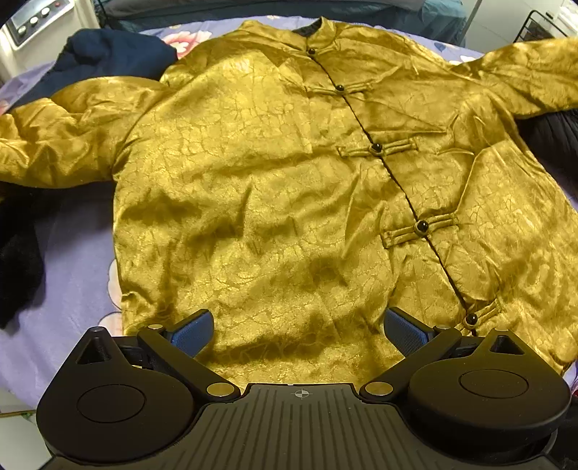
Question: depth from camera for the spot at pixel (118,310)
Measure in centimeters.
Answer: 18.1cm

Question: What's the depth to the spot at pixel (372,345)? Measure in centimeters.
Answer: 17.8cm

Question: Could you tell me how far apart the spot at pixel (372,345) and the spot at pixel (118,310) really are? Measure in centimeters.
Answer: 19.9cm

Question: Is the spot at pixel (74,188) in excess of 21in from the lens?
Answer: no

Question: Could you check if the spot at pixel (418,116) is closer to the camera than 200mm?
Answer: no

